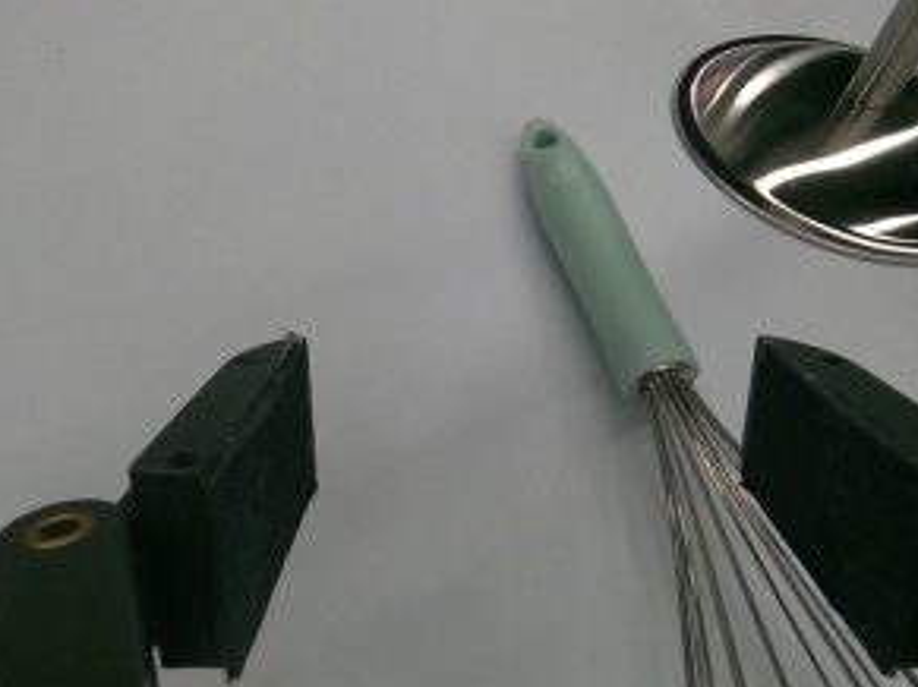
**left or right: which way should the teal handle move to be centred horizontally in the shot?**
left

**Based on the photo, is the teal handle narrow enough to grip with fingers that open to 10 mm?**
No.

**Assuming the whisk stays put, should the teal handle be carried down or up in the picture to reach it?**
down

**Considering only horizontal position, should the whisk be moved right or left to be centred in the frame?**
left

